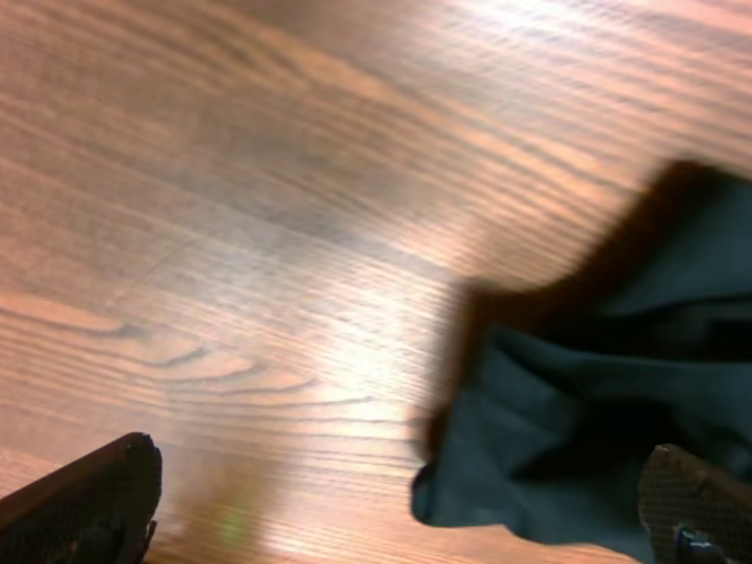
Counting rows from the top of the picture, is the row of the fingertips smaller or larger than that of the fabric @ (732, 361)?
The row number is larger for the fingertips.
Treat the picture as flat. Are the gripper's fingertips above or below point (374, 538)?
In the picture, the gripper's fingertips are above point (374, 538).
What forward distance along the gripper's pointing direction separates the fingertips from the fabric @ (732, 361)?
Approx. 135 millimetres.
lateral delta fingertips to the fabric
About 161 millimetres right, I think.
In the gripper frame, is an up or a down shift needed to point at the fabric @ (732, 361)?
Shift down.
